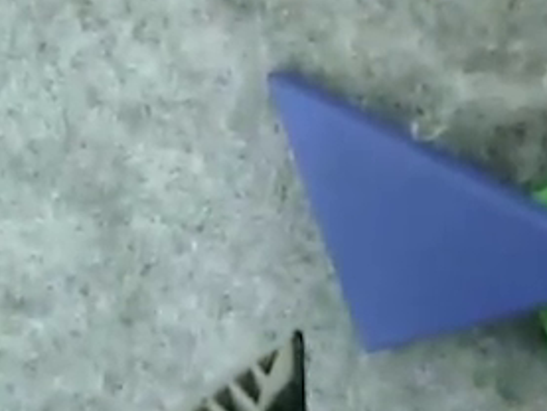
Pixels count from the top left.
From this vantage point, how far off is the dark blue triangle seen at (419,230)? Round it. The depth is 14 cm.
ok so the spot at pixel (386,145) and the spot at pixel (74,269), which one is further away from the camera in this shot The more distant is the spot at pixel (74,269).
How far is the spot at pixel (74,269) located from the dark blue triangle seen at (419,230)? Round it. Best guess: 6 cm.
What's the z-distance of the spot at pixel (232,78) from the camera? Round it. Around 16 cm.
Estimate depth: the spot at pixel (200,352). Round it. Roughly 16 cm from the viewpoint.
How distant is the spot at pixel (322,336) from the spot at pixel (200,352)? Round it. Approximately 2 cm.
